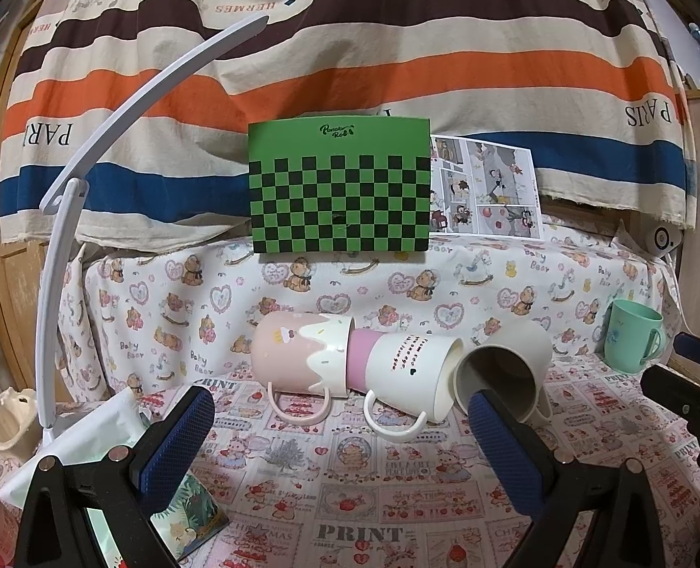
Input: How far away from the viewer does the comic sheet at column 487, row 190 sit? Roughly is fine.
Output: 40 cm
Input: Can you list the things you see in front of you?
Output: I see three mugs lying on their sides, an upright cup, a checkered box, a sheet of cartoon pictures, a long white arm-like object, a striped cloth and patterned table coverings, along with my gripper fingers.
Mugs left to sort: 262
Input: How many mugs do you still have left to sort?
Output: I have 262 mugs left to sort.
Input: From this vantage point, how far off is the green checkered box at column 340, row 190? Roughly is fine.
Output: 27 cm
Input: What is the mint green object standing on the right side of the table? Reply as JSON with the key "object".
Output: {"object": "cup"}
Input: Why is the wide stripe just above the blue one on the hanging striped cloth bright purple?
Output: It isn't purple; the wide stripe above the blue one is orange.
